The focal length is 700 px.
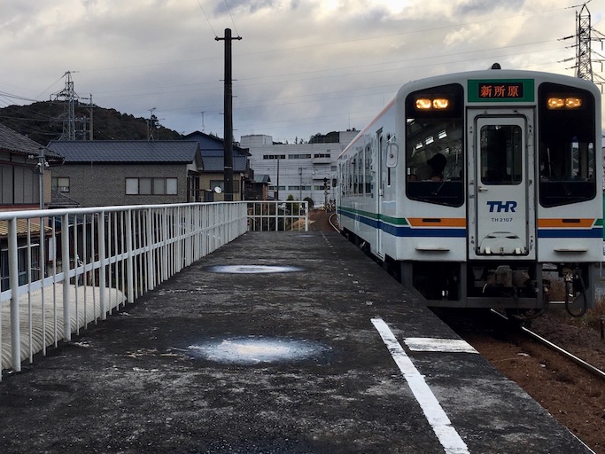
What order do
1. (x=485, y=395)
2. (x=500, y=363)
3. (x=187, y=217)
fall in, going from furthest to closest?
(x=187, y=217)
(x=500, y=363)
(x=485, y=395)

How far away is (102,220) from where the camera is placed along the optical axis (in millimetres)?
6998

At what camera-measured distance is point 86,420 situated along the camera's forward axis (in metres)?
4.04

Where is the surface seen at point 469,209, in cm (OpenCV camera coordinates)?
(217, -23, 931)

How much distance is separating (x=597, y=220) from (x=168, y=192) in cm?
3492

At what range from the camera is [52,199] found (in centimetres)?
3712

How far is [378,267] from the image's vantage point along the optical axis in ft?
43.2

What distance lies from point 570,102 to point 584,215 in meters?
1.48

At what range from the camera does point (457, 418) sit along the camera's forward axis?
4.25 meters

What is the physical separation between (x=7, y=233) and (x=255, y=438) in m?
2.78

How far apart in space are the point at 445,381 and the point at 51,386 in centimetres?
275

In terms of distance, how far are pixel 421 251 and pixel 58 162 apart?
2212cm

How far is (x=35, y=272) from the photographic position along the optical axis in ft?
20.1

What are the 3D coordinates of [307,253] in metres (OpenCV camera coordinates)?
(0.11, 0.60, 16.41)

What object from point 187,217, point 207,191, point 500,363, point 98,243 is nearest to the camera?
point 98,243

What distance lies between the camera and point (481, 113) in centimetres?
931

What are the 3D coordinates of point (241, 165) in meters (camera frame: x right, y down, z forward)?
(-5.39, -5.42, 60.88)

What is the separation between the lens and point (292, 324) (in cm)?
725

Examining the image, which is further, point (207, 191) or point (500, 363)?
point (207, 191)

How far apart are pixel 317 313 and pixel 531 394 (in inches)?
93.1

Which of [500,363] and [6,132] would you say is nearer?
[500,363]

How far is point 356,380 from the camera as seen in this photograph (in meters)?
5.04

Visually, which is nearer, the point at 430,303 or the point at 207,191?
the point at 430,303
